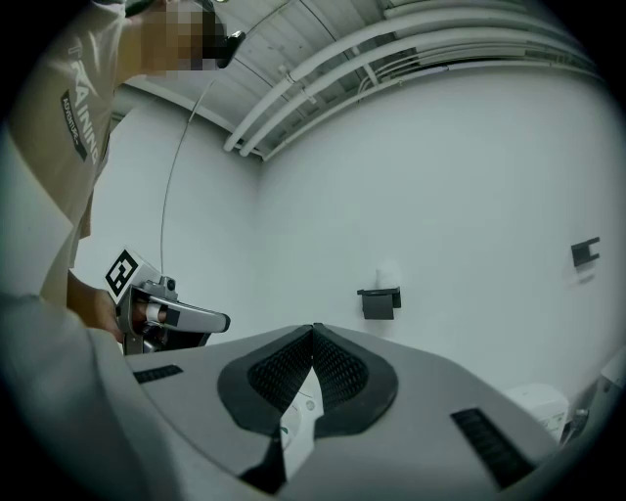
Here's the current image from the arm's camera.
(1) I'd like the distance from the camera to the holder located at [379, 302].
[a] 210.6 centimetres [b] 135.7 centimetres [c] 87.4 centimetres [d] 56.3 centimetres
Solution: d
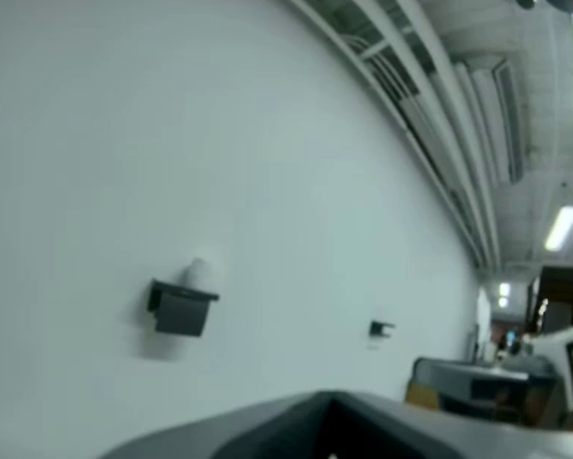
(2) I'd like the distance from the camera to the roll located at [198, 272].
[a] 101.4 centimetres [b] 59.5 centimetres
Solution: b
